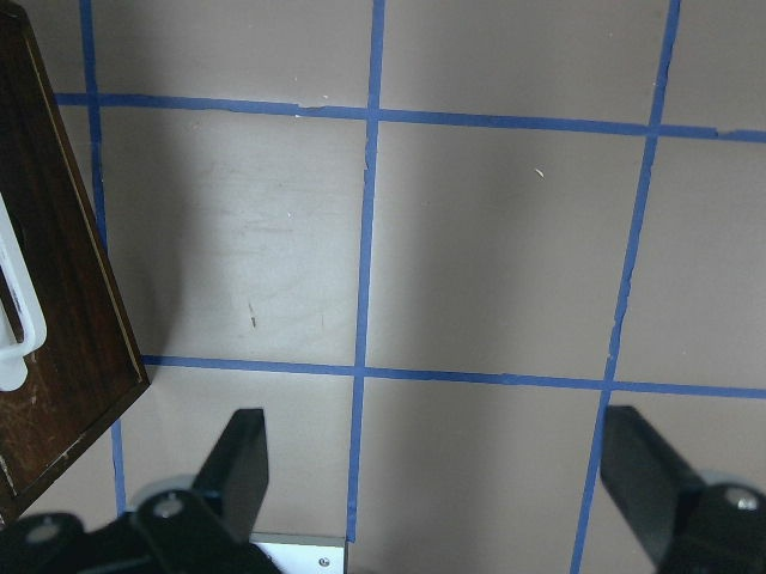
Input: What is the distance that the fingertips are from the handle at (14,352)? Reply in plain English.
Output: The handle at (14,352) is located 12.3 inches from the end effector's fingertips.
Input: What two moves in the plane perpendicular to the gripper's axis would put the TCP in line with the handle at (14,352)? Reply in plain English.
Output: To center the handle at (14,352) on the tool axis, the gripper moves 9.9 inches left and 1.7 inches down.
